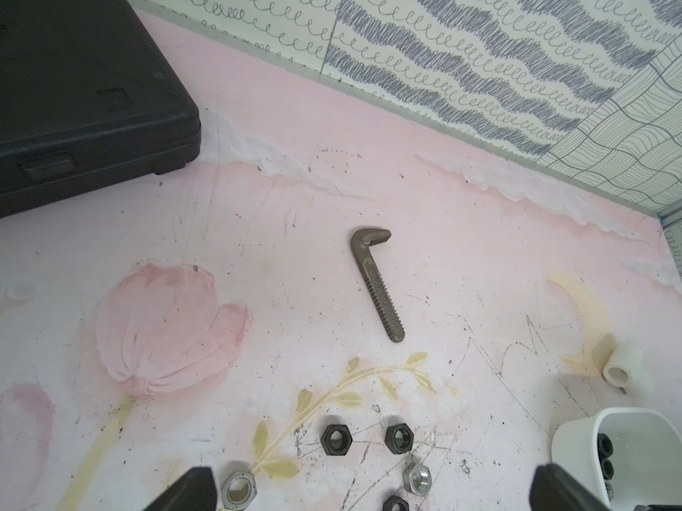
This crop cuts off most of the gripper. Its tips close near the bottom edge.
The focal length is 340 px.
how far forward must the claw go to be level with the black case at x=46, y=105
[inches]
9.3 in.
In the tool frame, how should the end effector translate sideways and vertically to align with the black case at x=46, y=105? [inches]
10.1 in left; 3.7 in up.
